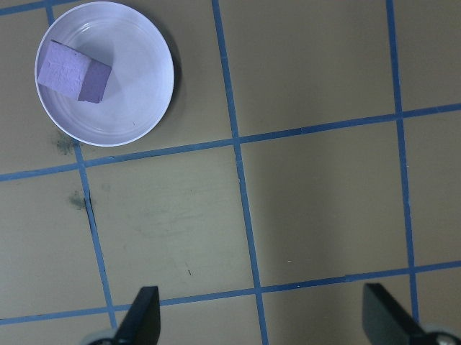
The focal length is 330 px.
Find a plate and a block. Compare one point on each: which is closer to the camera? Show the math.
Plate: pixel (109, 31), depth ~ 48.0 cm
Block: pixel (69, 72), depth ~ 42.9 cm
Depths: 42.9 < 48.0
Answer: block
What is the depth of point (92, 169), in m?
0.511
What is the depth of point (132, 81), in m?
0.489
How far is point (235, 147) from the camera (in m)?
0.500
